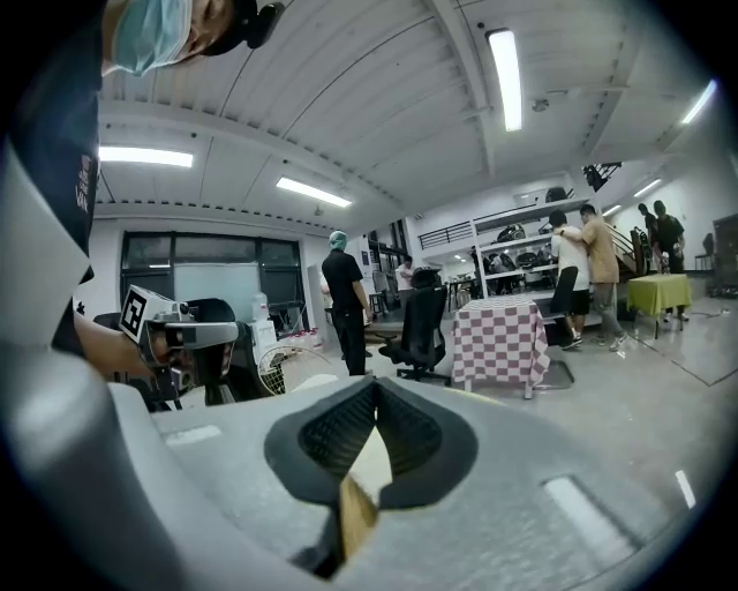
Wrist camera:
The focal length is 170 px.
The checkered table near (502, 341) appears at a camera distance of 1.103 m.
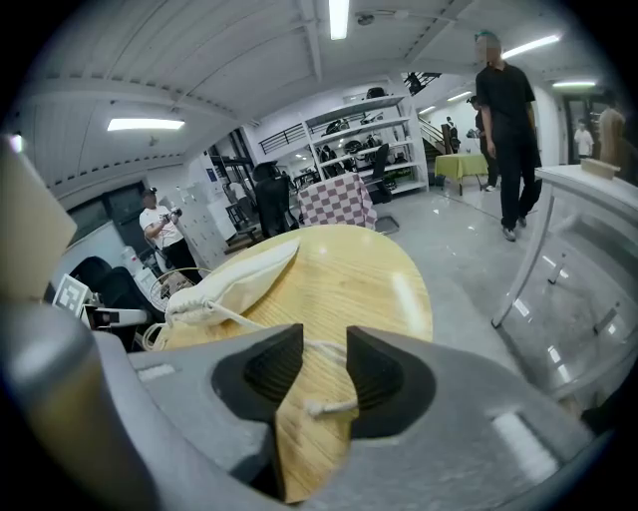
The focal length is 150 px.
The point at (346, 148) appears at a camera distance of 2.489 m.
